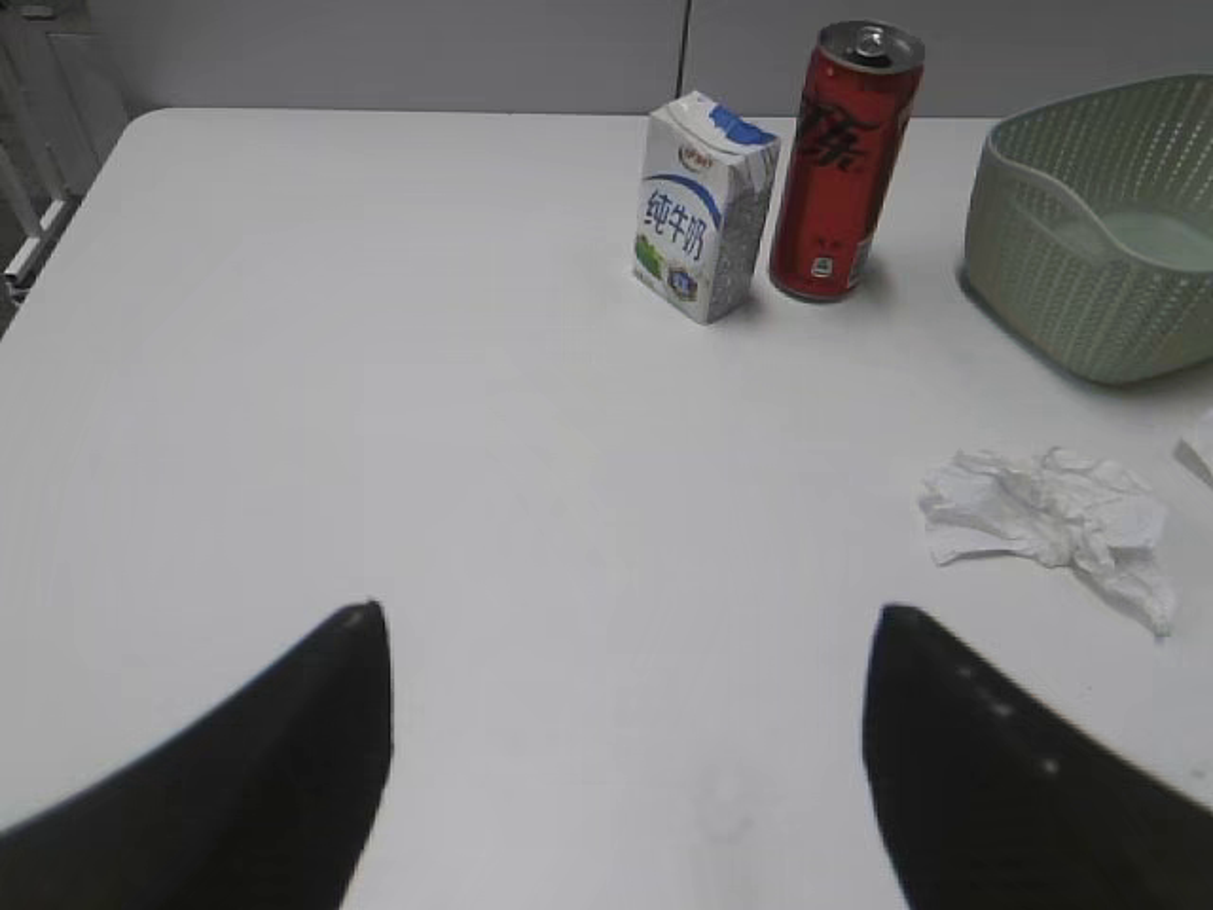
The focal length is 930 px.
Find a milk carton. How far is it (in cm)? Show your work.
Pixel: (709, 162)
Edges: (682, 308), (719, 104)
Size in pixels = √((719 − 682)² + (308 − 104)²) = 207 px
Actual size ≈ 10.8 cm
Depth = focal length × actual size ÷ size in pixels = 930 × 10.8 ÷ 207 = 48.5 cm
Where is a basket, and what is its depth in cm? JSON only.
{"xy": [1088, 236], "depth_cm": 44.5}
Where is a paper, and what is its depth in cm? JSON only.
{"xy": [1058, 507], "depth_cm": 42.5}
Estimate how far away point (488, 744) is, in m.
0.343
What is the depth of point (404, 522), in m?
0.412
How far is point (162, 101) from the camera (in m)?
0.657
